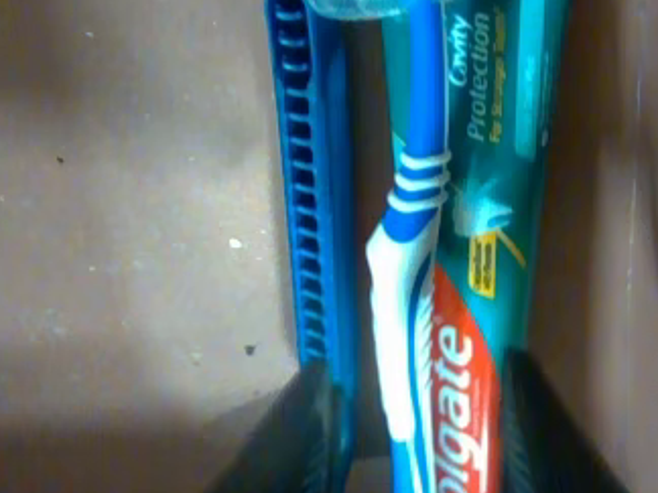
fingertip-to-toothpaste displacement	1.7 centimetres to the right / 4.7 centimetres up / 2.9 centimetres forward.
